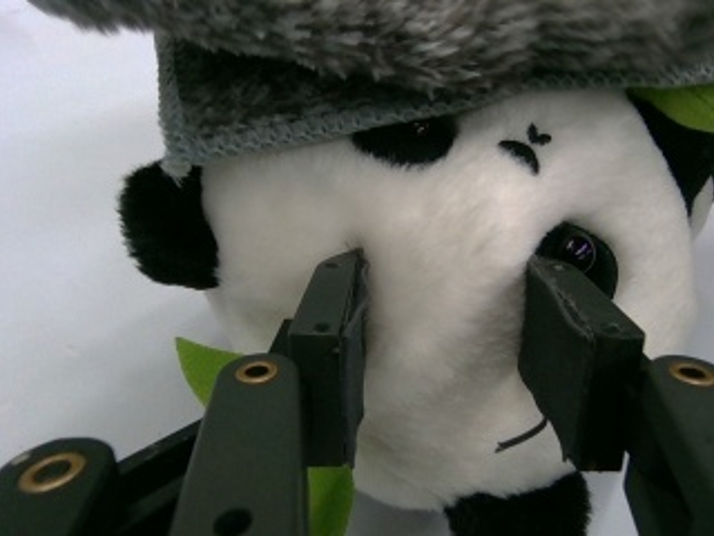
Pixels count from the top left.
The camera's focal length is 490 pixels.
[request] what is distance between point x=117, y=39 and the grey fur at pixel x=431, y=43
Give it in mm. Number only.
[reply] 257
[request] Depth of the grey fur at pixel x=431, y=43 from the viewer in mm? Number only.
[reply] 95
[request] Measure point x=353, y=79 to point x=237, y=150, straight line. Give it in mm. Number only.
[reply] 31
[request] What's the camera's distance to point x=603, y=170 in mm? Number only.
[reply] 109
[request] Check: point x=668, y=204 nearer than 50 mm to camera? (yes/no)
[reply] No
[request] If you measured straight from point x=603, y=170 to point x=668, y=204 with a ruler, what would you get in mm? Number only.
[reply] 16
